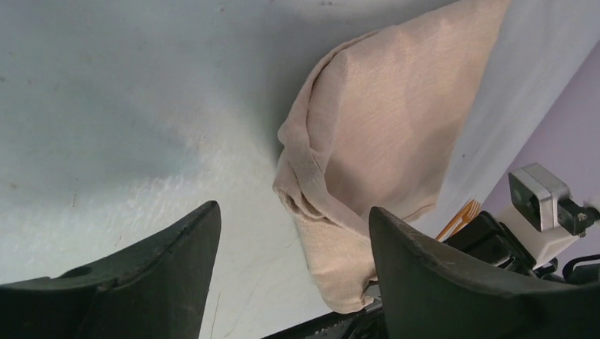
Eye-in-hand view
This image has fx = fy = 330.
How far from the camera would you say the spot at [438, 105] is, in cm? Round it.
26 centimeters.
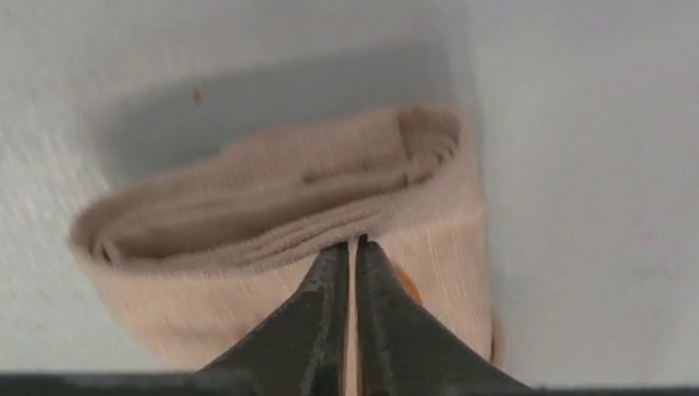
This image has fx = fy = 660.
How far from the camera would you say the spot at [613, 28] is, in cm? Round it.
15 centimeters.
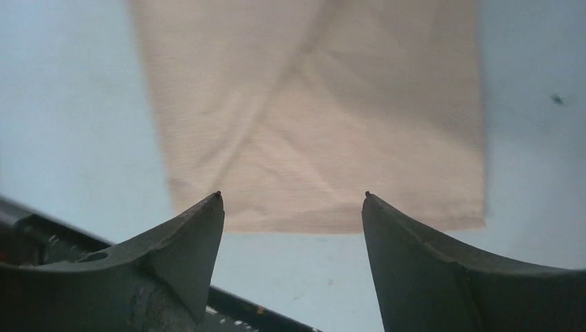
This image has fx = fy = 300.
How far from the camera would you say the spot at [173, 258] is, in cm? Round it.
9 centimeters.
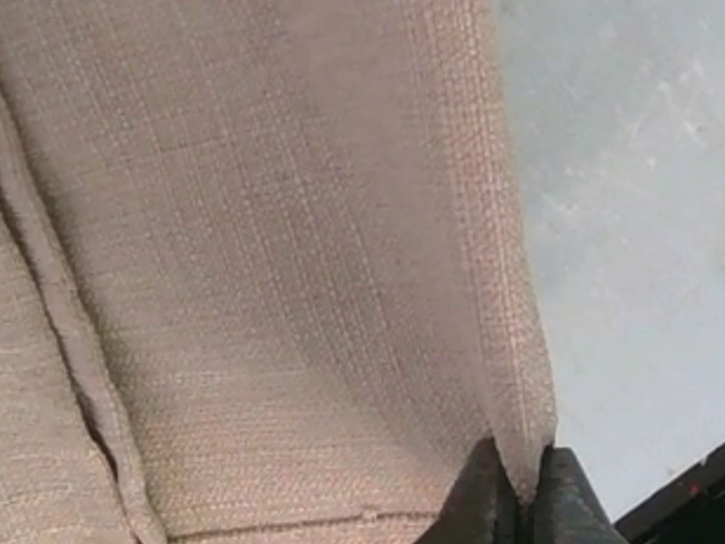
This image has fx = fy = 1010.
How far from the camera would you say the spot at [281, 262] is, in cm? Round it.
16 centimeters.
